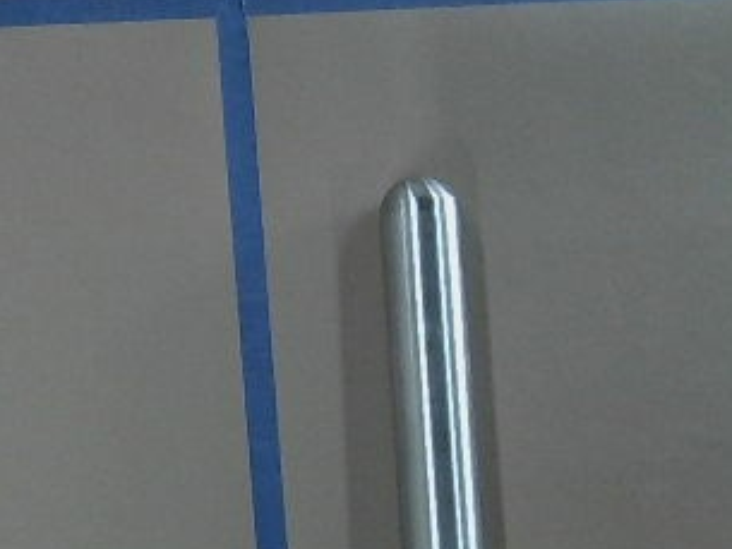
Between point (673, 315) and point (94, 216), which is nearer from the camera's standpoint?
point (94, 216)

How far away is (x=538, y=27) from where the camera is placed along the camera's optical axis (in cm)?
37.6

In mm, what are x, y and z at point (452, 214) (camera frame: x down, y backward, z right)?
(-18, -351, 26)

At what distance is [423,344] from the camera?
1.139 feet

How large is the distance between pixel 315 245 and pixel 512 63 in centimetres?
8.8

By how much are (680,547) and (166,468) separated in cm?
17.0

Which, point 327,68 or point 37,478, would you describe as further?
point 327,68

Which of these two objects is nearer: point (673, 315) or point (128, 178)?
point (128, 178)

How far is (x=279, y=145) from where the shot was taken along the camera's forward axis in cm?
35.4

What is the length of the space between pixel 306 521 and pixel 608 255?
13.1 centimetres

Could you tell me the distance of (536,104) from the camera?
37.5cm

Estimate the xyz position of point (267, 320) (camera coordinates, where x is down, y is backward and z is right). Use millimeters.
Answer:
(14, -350, -31)

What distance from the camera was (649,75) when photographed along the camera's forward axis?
384 mm

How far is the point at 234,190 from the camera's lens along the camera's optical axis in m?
0.35

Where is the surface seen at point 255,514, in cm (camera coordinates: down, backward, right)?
(7.5, -34.5, -3.4)

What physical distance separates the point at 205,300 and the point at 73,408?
0.05 m

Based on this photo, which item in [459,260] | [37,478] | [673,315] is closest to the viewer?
[37,478]

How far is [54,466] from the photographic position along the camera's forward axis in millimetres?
331

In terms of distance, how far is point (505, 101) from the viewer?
0.37m

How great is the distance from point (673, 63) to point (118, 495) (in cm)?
22.8

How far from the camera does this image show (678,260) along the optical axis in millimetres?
382

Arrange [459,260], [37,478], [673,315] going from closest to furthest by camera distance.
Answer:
1. [37,478]
2. [459,260]
3. [673,315]

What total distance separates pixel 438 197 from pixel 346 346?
5.4 centimetres
